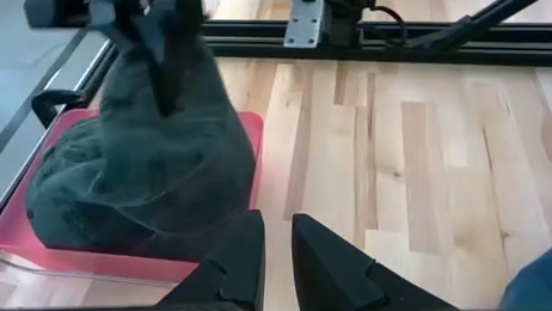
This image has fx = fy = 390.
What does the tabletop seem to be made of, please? Light-coloured wood.
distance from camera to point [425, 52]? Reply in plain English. The picture puts point [425, 52] at a depth of 22.2 inches.
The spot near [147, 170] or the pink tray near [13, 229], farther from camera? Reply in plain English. Depth comparison of the spot near [147, 170] and the pink tray near [13, 229]: the farther is the pink tray.
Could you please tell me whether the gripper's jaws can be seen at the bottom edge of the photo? Yes, they can.
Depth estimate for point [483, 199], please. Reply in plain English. The distance between the lens and point [483, 199] is 16.9 inches.
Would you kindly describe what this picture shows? A black robotic gripper holds dark grey-green fabric over a pink tray on a light wooden table, with another pair of black jaws in the foreground.
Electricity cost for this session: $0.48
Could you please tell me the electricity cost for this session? The electricity cost for this session is $0.48.
